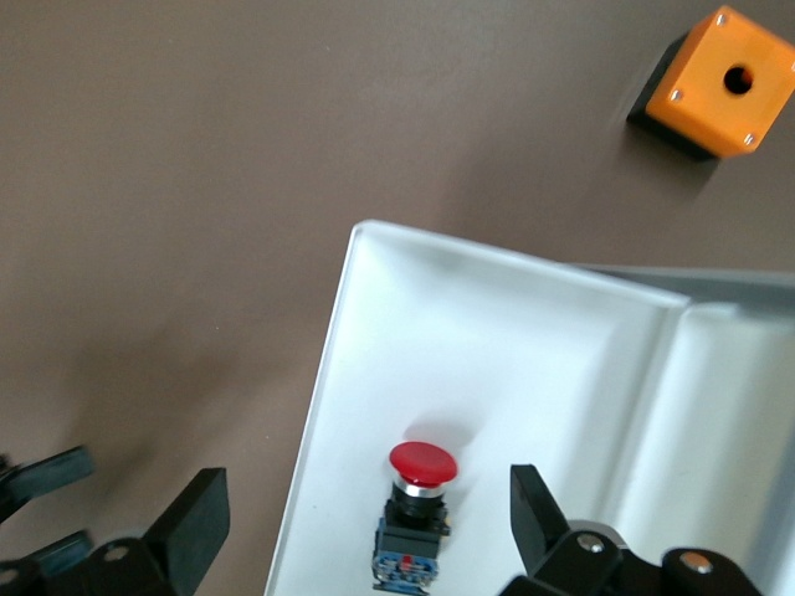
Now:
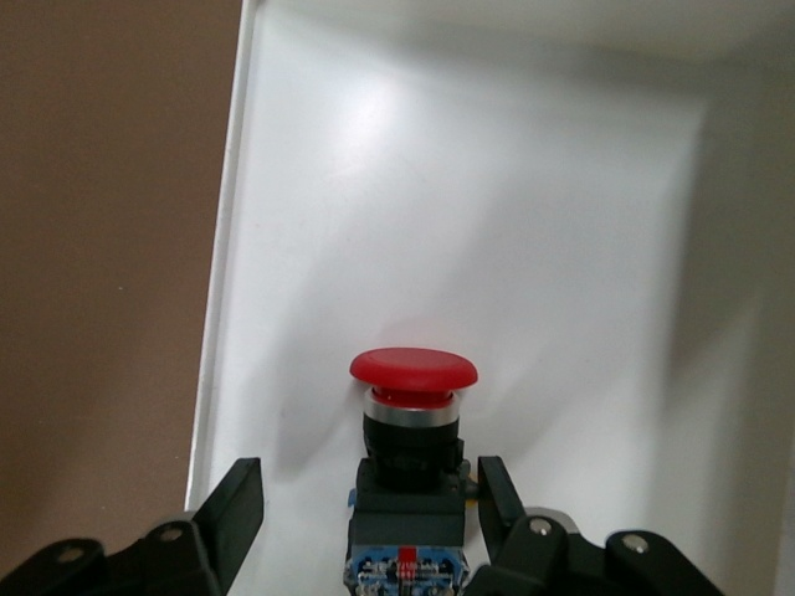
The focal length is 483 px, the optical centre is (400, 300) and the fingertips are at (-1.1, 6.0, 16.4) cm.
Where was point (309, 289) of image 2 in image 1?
[368, 404]
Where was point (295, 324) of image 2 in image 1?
[357, 422]
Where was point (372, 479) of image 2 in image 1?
[393, 515]
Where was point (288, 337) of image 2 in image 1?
[352, 428]
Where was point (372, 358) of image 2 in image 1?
[400, 454]
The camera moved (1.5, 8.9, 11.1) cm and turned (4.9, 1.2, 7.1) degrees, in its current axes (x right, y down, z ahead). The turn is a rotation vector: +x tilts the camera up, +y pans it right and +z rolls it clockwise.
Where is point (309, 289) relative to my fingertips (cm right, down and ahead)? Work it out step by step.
In image 1: (368, 404)
Lens distortion: small
With the camera's turn undone = (368, 404) rotated by (-4.9, -1.2, -7.1) degrees = (373, 452)
Disparity in y = 452 - 289 = 163 px
Pixels from centre = 452 - 300 = 152 px
Depth = (focal length · move down - pixels from centre · move ahead) / disparity = (483 · 8.9 - 152 · 11.1) / 163 = (4298.7 - 1687.2) / 163 = 2611.5 / 163 = 16.0 cm
Right of the camera = (x - centre x) · depth / focal length = (309 - 400) · 16.0 / 483 = -3.0 cm
Down from the camera = (y - centre y) · depth / focal length = (289 - 300) · 16.0 / 483 = -0.4 cm
From the fingertips = (right, down, depth) - fingertips = (-3.0, -0.4, 16.0) - (-1.1, 6.0, 16.4) = (-1.9, -6.4, -0.4) cm
If I closed now, would that point be between the fingertips? no
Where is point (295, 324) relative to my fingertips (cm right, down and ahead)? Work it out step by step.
In image 1: (357, 422)
Lens distortion: small
With the camera's turn undone = (357, 422) rotated by (-4.9, -1.2, -7.1) degrees = (364, 472)
Disparity in y = 472 - 324 = 148 px
Pixels from centre = 472 - 300 = 172 px
Depth = (focal length · move down - pixels from centre · move ahead) / disparity = (483 · 8.9 - 172 · 11.1) / 148 = (4298.7 - 1909.2) / 148 = 2389.5 / 148 = 16.1 cm
Right of the camera = (x - centre x) · depth / focal length = (295 - 400) · 16.1 / 483 = -3.5 cm
Down from the camera = (y - centre y) · depth / focal length = (324 - 300) · 16.1 / 483 = 0.8 cm
From the fingertips = (right, down, depth) - fingertips = (-3.5, 0.8, 16.1) - (-1.1, 6.0, 16.4) = (-2.4, -5.2, -0.3) cm
If I closed now, would that point be between the fingertips? no
